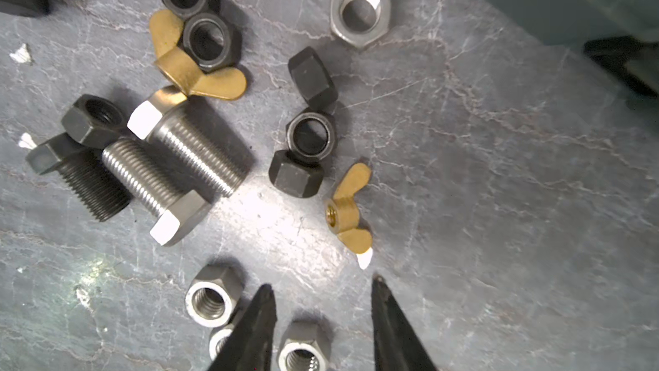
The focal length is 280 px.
Would a move to the left bring the gripper in line with the brass wing nut near 222,84? True or false? -> true
You're trying to reach the silver nut near 214,293. Move left or right? -> left
I need to point straight at the black hex nut near 306,67. How much left/right, how much up/down? (Unit: centimeters) Roughly is fine. -> 1 cm to the left, 6 cm up
How much does the wrist need to advance for the fingertips to be even with the brass wing nut near 222,84? (Unit: centimeters) Roughly is fine. -> 6 cm
Please report the up or down distance, in the wrist camera image, between the gripper's pointing line and the brass wing nut near 222,84. (Unit: centimeters) Roughly is fine. -> 5 cm up
